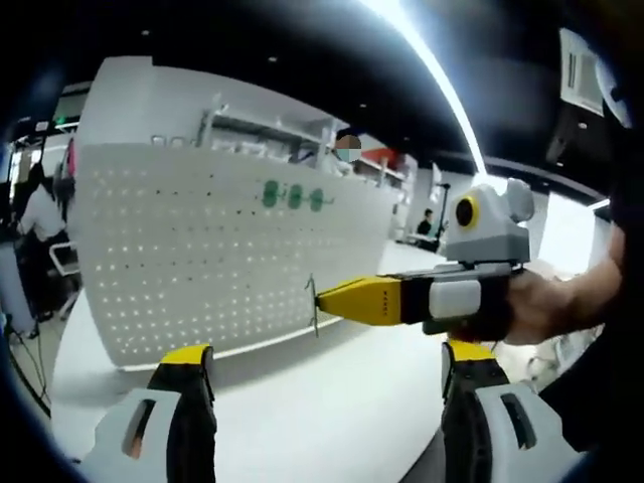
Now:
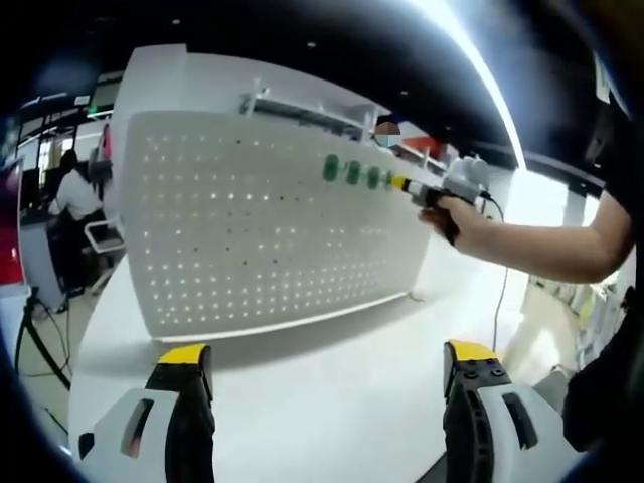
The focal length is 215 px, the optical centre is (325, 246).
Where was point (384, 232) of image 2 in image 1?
[340, 252]
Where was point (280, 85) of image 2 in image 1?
[240, 100]
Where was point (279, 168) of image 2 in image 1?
[230, 197]
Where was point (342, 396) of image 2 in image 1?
[312, 416]
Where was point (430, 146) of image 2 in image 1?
[388, 157]
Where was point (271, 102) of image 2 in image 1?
[229, 118]
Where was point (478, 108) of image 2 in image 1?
[437, 118]
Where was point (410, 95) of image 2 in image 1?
[368, 107]
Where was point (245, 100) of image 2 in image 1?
[204, 116]
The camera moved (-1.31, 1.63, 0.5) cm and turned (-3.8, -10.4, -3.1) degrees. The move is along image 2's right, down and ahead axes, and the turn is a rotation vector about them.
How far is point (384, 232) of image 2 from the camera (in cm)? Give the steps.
Same point in image 1: (340, 252)
Lens distortion: small
Corrected for the turn = (340, 252) rotated by (3.8, 10.4, 3.1) degrees = (380, 240)
Disparity in y = 240 - 232 = 8 px, too small to triangulate
Estimated depth ≈ 47.0 cm
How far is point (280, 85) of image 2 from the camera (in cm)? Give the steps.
Same point in image 1: (240, 100)
Lens distortion: too large to triangulate
Estimated depth ≈ 223.6 cm
